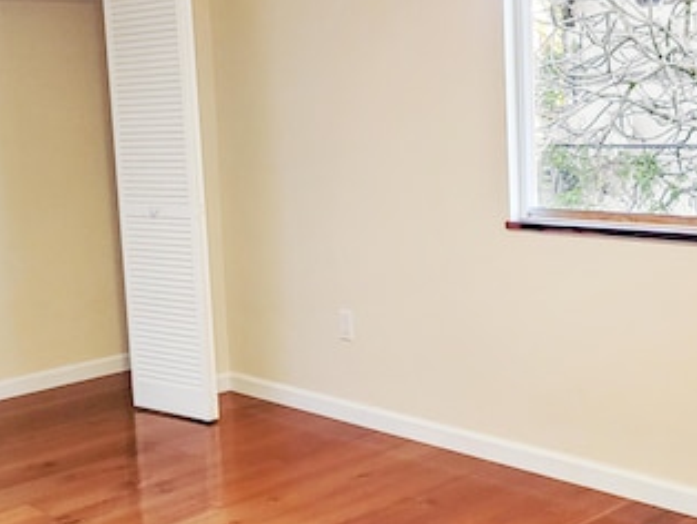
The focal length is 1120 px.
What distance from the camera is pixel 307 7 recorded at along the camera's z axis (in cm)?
427

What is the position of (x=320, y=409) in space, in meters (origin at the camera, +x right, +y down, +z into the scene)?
(-0.11, 0.60, 4.52)

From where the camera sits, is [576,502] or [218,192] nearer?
[576,502]

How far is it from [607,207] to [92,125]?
260 centimetres

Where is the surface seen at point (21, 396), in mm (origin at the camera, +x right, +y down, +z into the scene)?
(-1458, 597, 4958)

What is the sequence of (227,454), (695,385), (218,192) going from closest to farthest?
(695,385), (227,454), (218,192)

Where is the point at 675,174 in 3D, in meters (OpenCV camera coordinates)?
(0.98, -0.26, 3.34)

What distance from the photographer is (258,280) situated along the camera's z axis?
187 inches

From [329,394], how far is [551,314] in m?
1.20

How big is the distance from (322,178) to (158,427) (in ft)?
3.89

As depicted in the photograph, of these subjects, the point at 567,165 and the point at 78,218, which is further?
the point at 78,218

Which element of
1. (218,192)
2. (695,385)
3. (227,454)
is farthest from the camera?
(218,192)

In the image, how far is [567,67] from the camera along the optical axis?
3.59 metres

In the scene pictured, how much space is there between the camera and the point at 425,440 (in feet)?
13.4

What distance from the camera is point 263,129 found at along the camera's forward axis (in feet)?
15.1

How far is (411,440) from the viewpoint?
4.12 m

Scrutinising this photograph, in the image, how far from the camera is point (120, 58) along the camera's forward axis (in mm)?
4422

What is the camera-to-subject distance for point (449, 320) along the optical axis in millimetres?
3966

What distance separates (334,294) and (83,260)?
142 cm

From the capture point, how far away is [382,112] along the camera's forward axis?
4.05 m

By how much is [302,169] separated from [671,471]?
1863 mm

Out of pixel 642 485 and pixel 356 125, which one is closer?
pixel 642 485

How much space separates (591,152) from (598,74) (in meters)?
0.25
